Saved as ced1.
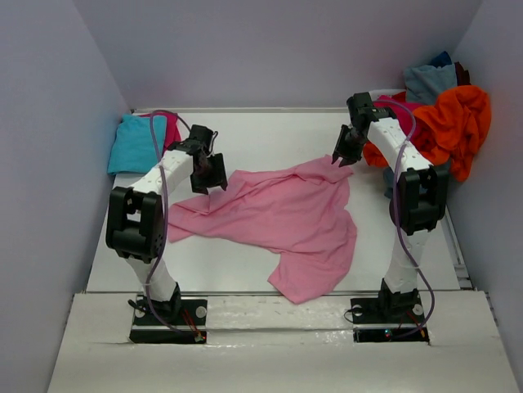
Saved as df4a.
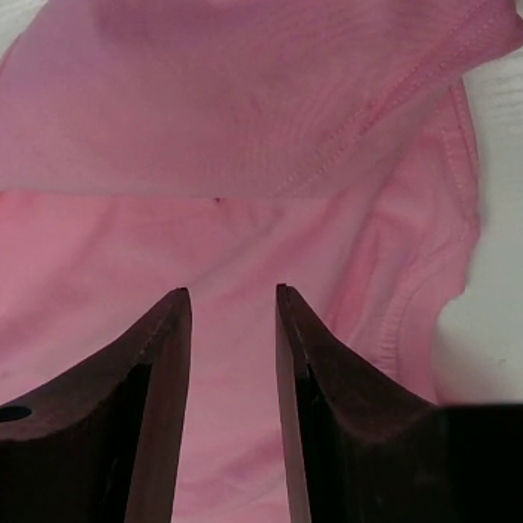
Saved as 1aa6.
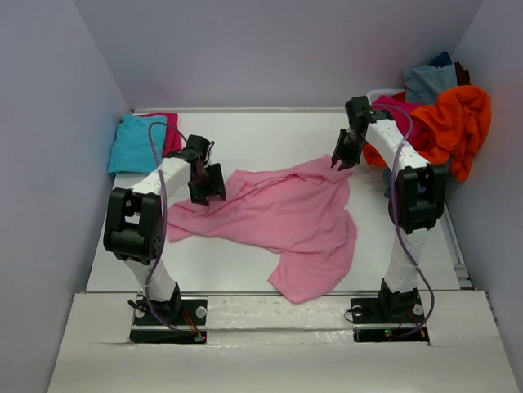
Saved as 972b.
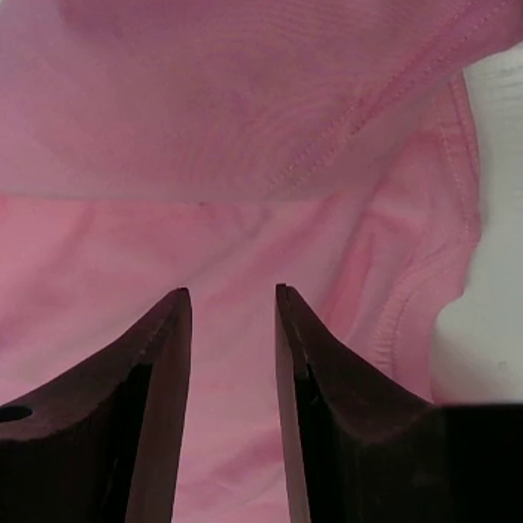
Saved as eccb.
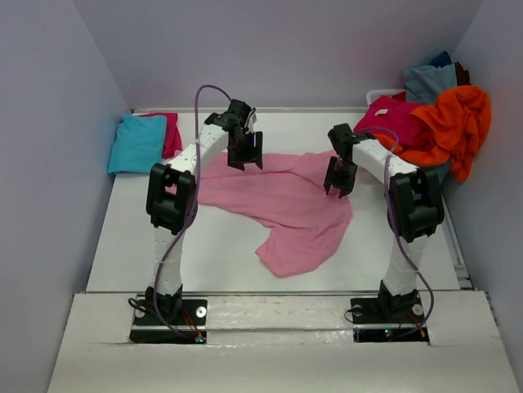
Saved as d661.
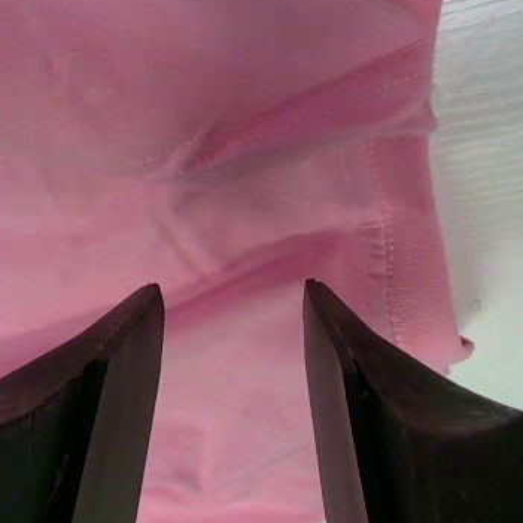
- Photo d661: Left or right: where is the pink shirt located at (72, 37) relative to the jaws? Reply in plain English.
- Left.
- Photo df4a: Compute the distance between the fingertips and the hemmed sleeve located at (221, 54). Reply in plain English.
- I estimate 0.080 meters.
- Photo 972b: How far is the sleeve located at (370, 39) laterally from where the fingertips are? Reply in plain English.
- 0.037 meters right, roughly.
